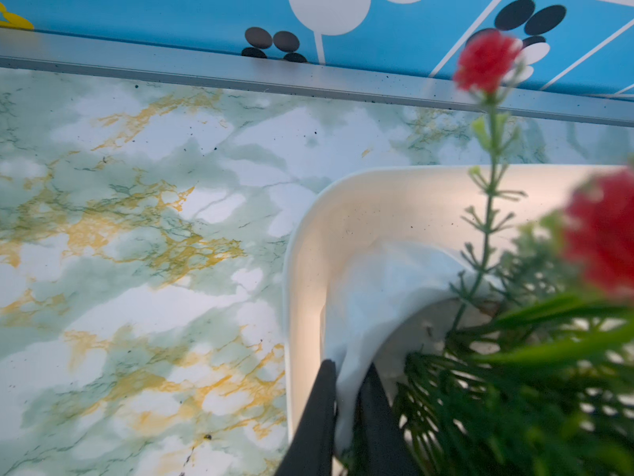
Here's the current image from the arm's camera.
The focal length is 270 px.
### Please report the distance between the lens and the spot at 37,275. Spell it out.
Eighteen centimetres

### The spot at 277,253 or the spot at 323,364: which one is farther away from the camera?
The spot at 277,253

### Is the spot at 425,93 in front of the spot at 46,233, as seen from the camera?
No

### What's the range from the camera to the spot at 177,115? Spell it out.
Nineteen centimetres

